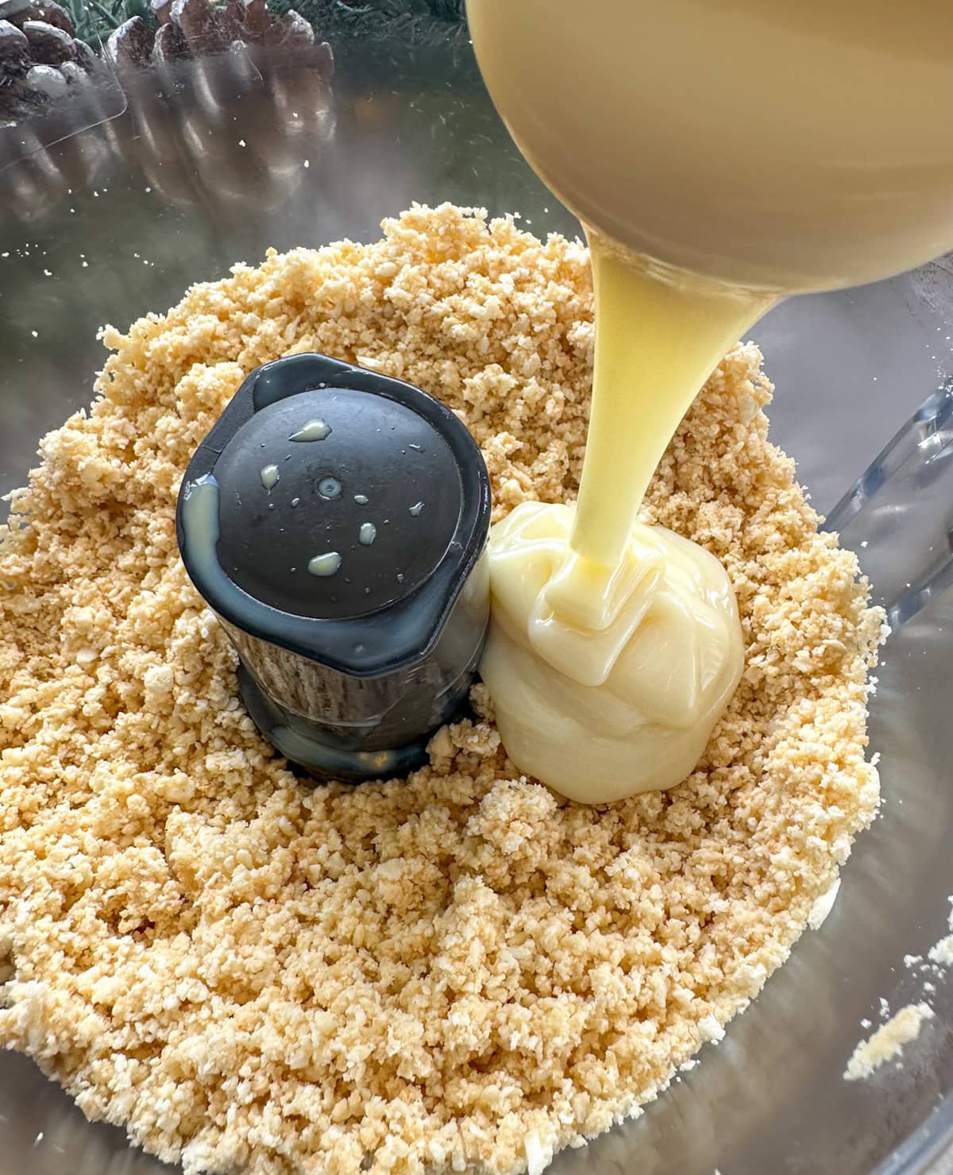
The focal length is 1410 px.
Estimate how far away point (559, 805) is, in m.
0.233
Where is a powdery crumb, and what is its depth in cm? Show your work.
Pixel: (887, 1041)
Opposite edges: (845, 1079), (928, 1005)
Span in the image = √((928 − 845)² + (1079 − 1005)²) = 111 px
Real span ≈ 1.7 cm
Depth = focal length × real span ÷ span in the image = 1410 × 1.7 ÷ 111 = 21.6 cm
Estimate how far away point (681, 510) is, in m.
0.250
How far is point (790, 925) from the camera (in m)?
0.219
